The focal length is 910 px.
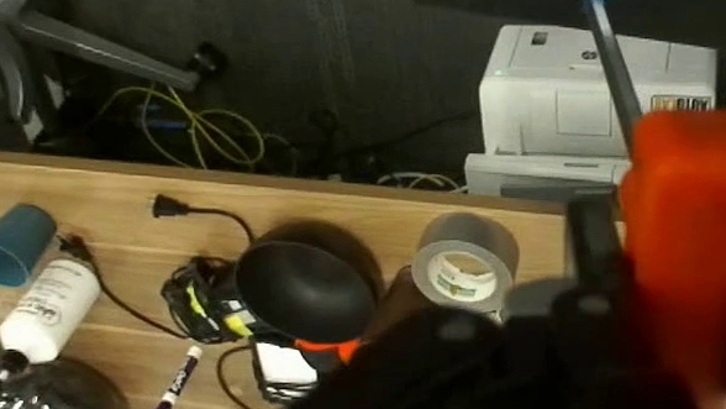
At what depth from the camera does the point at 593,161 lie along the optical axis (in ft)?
4.778

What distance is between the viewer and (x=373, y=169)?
6.277 ft

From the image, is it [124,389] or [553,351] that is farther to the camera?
[124,389]

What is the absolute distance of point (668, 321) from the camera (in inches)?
5.29

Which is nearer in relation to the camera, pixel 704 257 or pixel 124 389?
pixel 704 257

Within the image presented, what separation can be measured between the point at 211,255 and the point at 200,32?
852 millimetres

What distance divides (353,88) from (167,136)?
434mm

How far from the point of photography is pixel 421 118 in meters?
1.799

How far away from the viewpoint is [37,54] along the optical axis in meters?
1.939

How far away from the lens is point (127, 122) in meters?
1.998

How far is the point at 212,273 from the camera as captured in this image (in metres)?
1.142

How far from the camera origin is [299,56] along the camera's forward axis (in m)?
1.816

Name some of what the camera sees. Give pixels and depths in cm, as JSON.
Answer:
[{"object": "orange-handled metal stick", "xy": [688, 194], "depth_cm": 12.6}]

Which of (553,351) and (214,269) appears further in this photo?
(214,269)

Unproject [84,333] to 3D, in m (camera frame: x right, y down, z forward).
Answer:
(-0.371, 0.176, 1.306)

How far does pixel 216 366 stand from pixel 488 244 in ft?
1.586

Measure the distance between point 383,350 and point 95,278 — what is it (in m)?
1.168

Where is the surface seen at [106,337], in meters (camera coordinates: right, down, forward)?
(-0.340, 0.182, 1.295)
